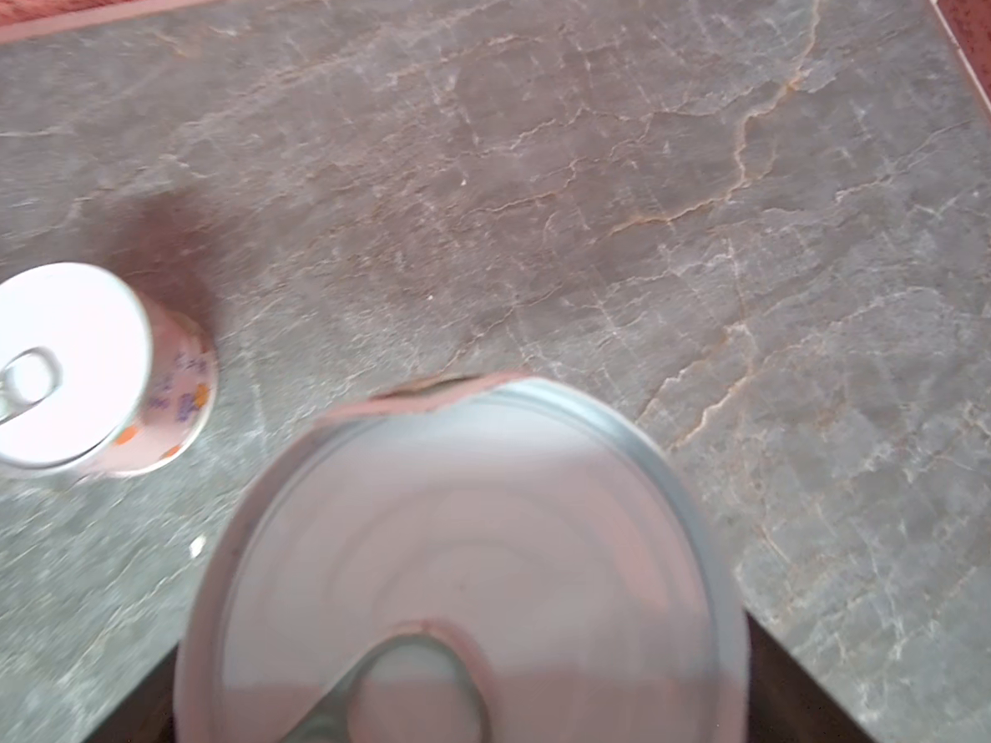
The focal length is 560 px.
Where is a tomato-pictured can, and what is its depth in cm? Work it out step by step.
Position in the image: (81, 375)
Edge pixels: (78, 263), (78, 473)
Size in the image = 473 - 263 = 210 px
True size ≈ 7.5 cm
Depth = focal length · true size / size in the image = 560 · 7.5 / 210 = 20.0 cm
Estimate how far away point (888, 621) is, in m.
0.248
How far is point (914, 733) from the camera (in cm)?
23.6
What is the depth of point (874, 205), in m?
0.300
